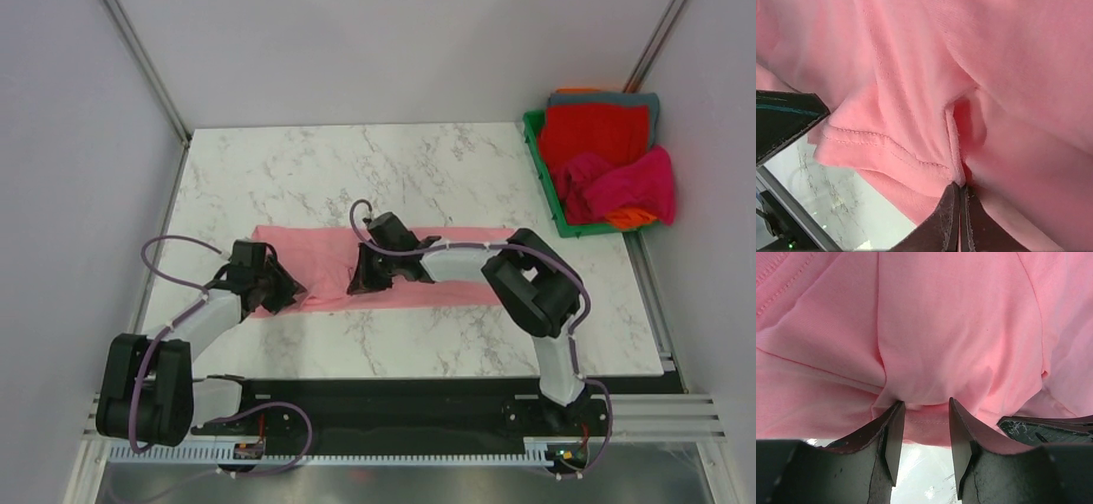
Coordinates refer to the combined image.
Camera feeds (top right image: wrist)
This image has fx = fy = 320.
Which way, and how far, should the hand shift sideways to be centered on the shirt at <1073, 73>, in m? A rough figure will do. The side offset from the fingertips to the shirt at <1073, 73> works out to 0.03 metres right.
